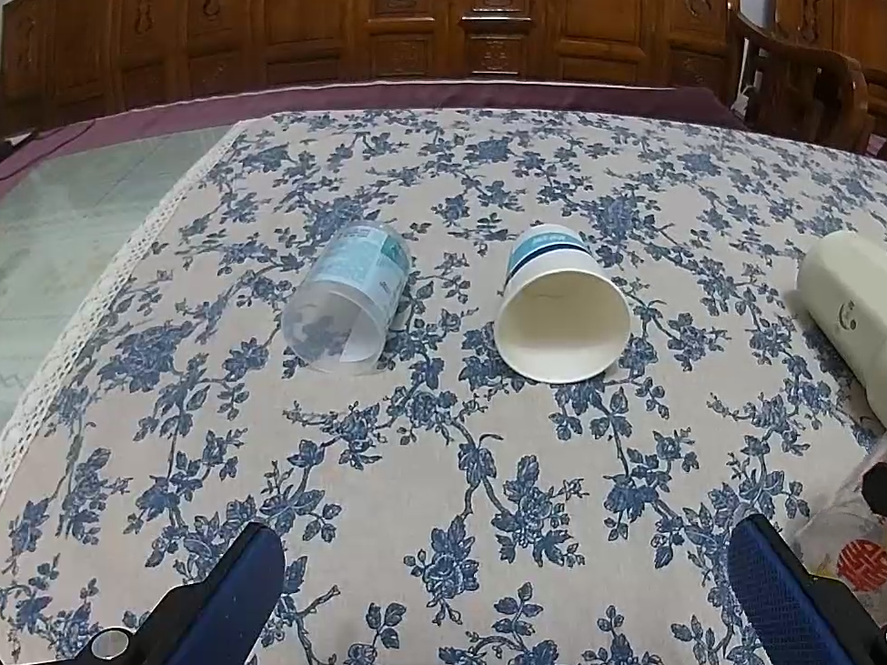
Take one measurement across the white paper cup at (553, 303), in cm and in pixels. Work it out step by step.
Real size: about 6.8 cm
Edges: (502, 293), (630, 319)
Apparent size = sqrt((630 - 502)^2 + (319 - 293)^2) = 131 px
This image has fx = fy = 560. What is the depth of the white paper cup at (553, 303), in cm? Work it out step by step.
Depth = focal length * real size / apparent size = 560 * 6.8 / 131 = 29.1 cm
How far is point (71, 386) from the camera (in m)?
0.281
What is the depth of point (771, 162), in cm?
60.5
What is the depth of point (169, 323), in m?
0.331
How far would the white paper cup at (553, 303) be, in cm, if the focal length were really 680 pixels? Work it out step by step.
Depth = focal length * real size / apparent size = 680 * 6.8 / 131 = 35.3 cm
